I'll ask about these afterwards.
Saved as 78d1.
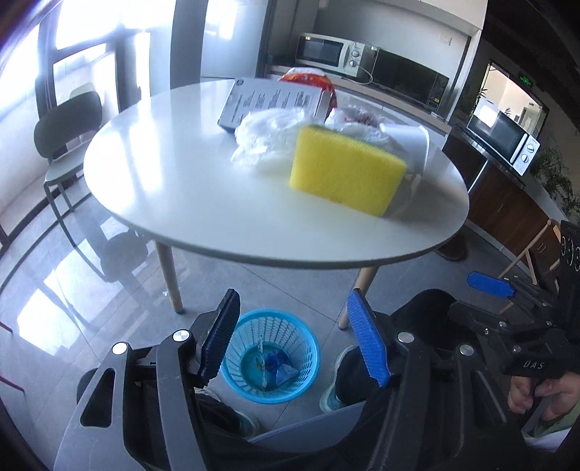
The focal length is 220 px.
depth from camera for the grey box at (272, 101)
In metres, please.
0.232m
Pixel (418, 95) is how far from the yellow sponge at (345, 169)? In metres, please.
1.284m
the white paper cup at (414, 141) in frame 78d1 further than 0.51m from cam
No
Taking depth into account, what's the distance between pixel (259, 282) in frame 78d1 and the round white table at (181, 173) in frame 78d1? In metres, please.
0.789m
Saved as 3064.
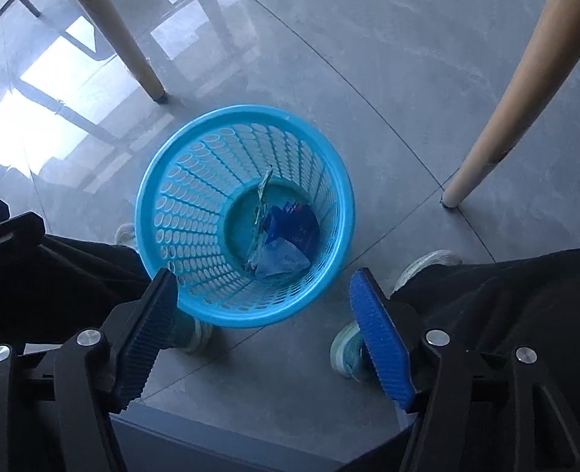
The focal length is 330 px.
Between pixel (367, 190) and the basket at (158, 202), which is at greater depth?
Pixel (367, 190)
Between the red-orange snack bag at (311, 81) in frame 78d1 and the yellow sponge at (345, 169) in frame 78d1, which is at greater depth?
The red-orange snack bag
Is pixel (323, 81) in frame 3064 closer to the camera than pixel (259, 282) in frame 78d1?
Yes
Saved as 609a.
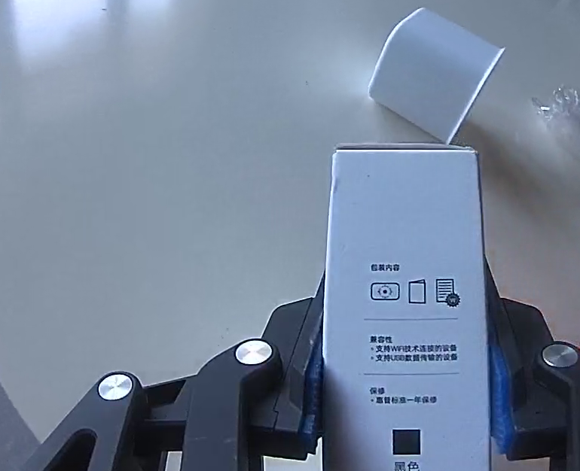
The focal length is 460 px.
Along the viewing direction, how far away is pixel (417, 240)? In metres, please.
0.088m
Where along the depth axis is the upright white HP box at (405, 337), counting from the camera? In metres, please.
0.083m
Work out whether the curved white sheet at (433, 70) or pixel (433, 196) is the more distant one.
The curved white sheet at (433, 70)
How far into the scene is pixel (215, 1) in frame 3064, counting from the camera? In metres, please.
0.683m
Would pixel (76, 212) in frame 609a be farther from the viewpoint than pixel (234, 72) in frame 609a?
No
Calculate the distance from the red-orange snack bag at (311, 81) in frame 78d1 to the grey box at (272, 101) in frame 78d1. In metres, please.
0.085m
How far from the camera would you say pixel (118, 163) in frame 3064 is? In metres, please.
0.674m
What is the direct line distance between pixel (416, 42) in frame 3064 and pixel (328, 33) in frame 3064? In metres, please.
0.204m
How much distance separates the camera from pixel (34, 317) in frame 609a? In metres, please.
0.161m
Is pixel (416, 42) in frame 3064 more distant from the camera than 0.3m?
Yes
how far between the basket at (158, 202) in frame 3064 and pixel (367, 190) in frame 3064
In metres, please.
0.376m
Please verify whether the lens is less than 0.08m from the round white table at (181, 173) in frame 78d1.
No
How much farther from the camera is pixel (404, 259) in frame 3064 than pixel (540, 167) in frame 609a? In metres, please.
0.318m
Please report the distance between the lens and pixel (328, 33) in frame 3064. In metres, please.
0.640m
